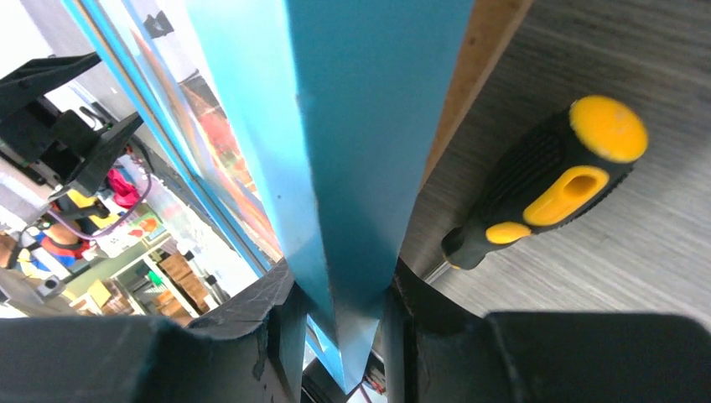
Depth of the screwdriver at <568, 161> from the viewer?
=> roughly 9.6 centimeters
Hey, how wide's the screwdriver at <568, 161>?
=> roughly 2.8 centimeters
